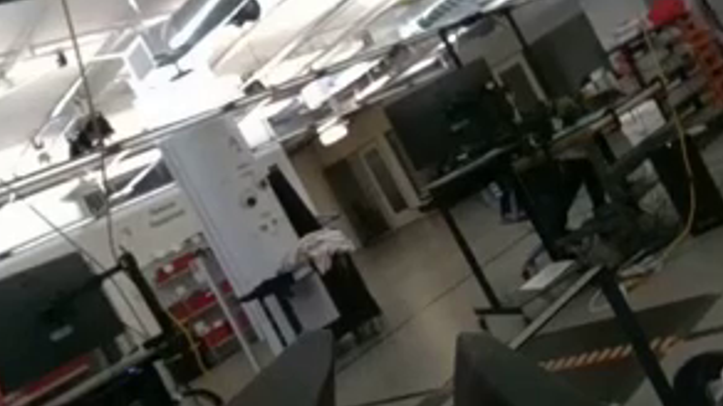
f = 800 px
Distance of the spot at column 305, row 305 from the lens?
4.85 meters.
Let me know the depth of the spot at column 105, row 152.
4.73 meters.
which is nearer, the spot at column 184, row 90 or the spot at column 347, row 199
The spot at column 184, row 90.
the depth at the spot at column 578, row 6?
5.40 meters.
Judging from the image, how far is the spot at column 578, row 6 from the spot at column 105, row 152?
3.19 meters.
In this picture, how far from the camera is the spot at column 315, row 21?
4.98 meters.
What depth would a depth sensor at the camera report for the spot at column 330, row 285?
4.83 meters.
